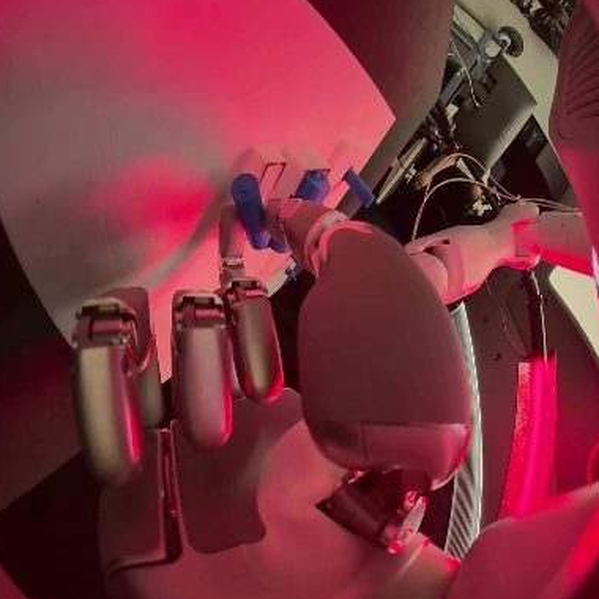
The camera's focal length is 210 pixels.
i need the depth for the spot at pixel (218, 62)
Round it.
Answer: 5 cm or so.
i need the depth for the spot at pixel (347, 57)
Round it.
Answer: 10 cm or so.
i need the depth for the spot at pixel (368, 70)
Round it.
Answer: 12 cm or so.
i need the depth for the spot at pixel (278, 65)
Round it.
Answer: 7 cm or so.
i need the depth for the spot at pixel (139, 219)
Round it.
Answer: 7 cm or so.
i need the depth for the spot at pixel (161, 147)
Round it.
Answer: 6 cm or so.
